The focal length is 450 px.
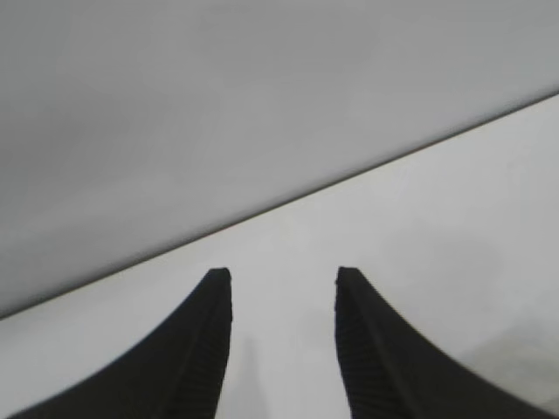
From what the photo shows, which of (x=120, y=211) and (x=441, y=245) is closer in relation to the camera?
(x=120, y=211)

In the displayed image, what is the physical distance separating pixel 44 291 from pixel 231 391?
0.531 ft

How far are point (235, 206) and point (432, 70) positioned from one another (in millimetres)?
188

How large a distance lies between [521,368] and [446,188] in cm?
15.7

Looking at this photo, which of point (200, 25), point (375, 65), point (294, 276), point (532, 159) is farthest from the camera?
point (532, 159)

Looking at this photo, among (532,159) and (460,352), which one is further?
(532,159)

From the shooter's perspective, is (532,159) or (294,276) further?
(532,159)

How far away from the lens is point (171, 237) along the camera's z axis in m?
0.369

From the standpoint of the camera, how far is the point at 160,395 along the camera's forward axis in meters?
0.065

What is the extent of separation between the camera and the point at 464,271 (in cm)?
37.6

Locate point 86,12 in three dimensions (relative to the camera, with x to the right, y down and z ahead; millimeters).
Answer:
(-82, -77, 189)

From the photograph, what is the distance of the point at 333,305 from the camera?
0.355 meters

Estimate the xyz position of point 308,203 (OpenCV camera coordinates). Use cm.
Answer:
(2.1, 0.5, 39.6)

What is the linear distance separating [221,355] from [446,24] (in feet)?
0.924

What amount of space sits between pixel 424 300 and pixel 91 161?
10.44 inches

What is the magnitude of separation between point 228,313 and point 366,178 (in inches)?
12.46

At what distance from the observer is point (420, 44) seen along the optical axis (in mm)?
312

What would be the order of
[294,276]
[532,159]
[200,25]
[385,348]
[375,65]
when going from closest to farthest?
[385,348] < [200,25] < [375,65] < [294,276] < [532,159]

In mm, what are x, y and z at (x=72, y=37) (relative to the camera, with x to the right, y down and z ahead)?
(-91, -69, 195)

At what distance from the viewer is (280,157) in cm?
34.6

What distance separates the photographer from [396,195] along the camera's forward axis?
0.406m

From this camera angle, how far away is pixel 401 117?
0.384m

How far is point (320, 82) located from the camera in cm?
29.6
